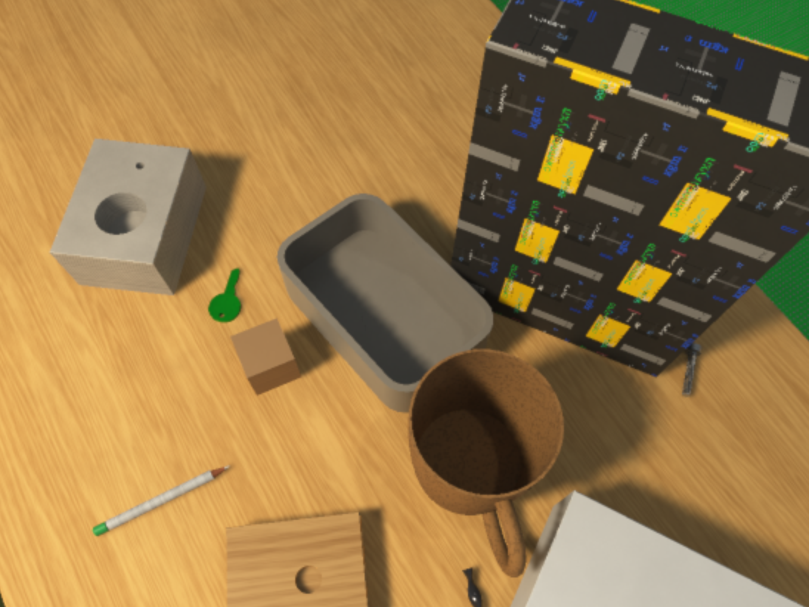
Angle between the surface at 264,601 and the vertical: 90 degrees
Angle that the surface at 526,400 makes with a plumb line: 3 degrees
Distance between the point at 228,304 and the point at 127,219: 4 inches
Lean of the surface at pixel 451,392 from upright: 4 degrees
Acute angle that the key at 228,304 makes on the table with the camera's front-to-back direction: 0 degrees
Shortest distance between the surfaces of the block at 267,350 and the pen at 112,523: 2 inches
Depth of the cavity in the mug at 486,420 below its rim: 4 inches
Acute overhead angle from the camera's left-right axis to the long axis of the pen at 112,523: 28 degrees
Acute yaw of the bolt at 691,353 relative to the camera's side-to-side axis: 72 degrees
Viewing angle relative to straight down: 28 degrees
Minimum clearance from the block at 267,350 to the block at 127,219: 3 inches
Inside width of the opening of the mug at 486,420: 3 inches
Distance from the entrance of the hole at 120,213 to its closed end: 1 inch
